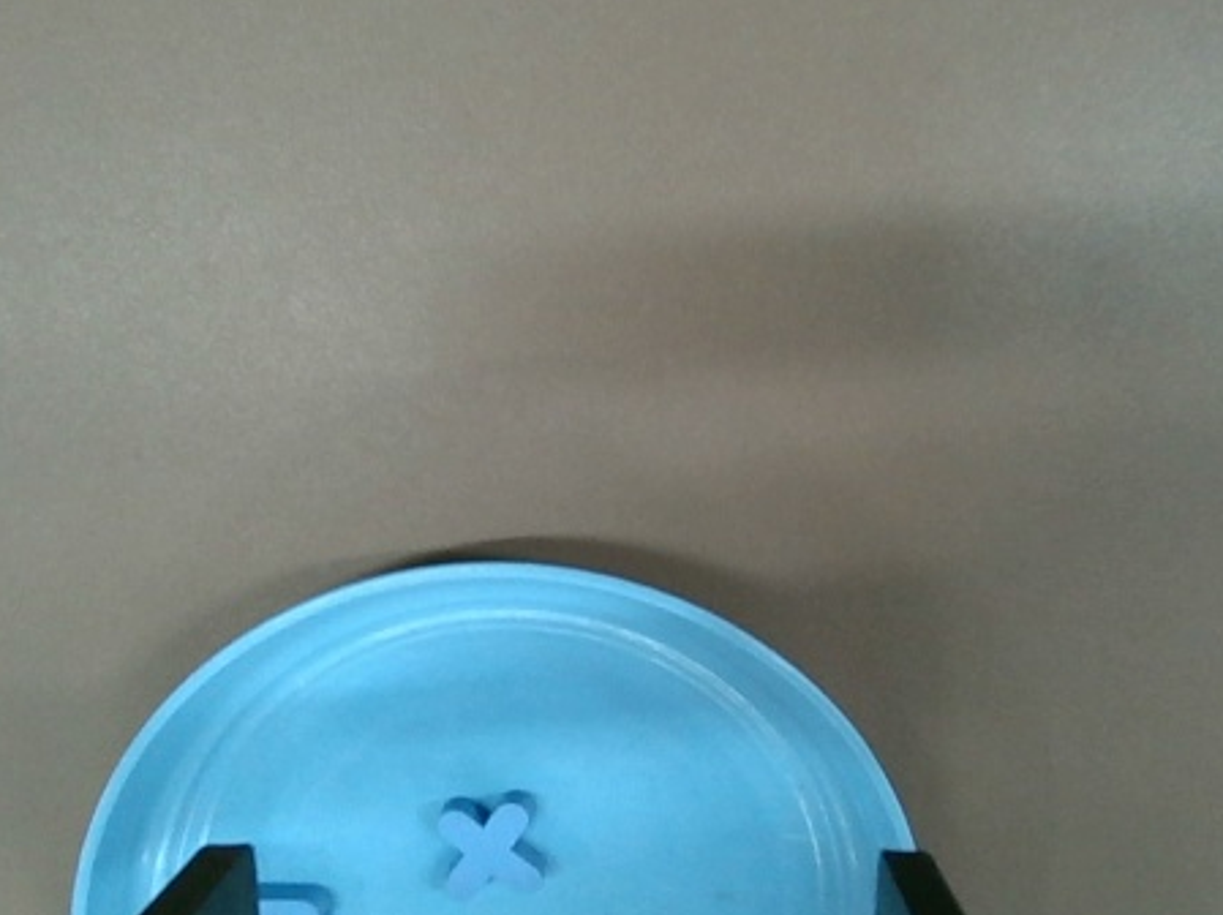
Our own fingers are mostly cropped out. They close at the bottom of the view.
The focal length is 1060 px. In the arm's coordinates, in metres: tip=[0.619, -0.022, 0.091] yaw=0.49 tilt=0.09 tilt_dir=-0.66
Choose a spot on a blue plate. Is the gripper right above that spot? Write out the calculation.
Blue plate: pixel (524, 791)
Going straight down, the gripper lands at: (575, 701)
Offset right in the picture: about -0.014 m
Offset up in the picture: about -0.023 m
Picture right, in the arm's axes = (cos(yaw), sin(yaw)) = (cos(0.49), sin(0.49)) = (0.882, 0.471)
Picture up, in the arm's axes = (-sin(yaw), cos(yaw)) = (-0.471, 0.882)
Move = offset right * picture right + offset up * picture up = -0.014 * (0.882, 0.471) + (-0.023) * (-0.471, 0.882) = (-0.002, -0.027) m
Target = tip + move = (0.619, -0.022) + (-0.002, -0.027) = (0.617, -0.049) m
Length of the move = sqrt((-0.002)^2 + (-0.027)^2) = 0.027 m
Lined up (within 0.02 m)? 0.027 >= 0.02, so no
